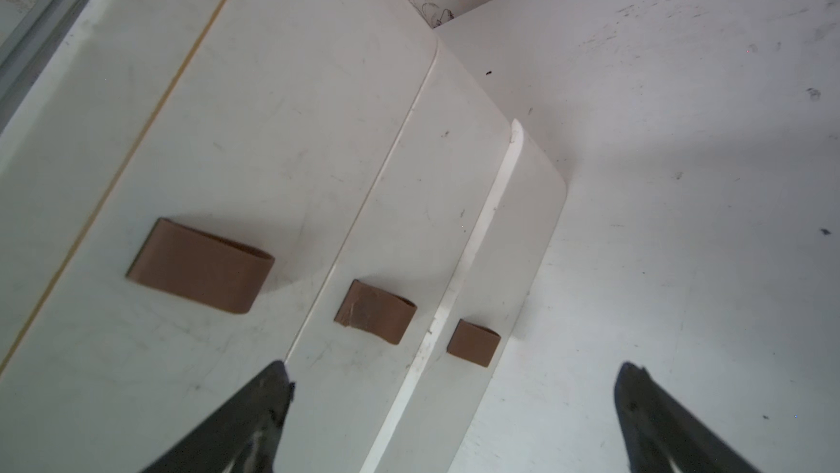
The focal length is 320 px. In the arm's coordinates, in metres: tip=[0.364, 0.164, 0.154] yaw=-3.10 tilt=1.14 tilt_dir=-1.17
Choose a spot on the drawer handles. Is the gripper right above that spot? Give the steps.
Drawer handles: pixel (375, 310)
Spot straight below the gripper: (599, 399)
Offset right in the picture ≈ -0.065 m
Offset up in the picture ≈ 0.033 m
Picture right, in the arm's axes = (cos(yaw), sin(yaw)) = (cos(-3.10), sin(-3.10)) = (-0.999, -0.042)
Picture up, in the arm's axes = (-sin(yaw), cos(yaw)) = (0.042, -0.999)
Move = offset right × picture right + offset up × picture up = -0.065 × (-0.999, -0.042) + 0.033 × (0.042, -0.999) = (0.066, -0.030) m
New position = tip + move = (0.364, 0.164) + (0.066, -0.030) = (0.430, 0.134) m
Length of the move = √(0.066² + (-0.030)²) = 0.072 m
Lined up (within 0.02 m)? 0.072 ≥ 0.02, so no
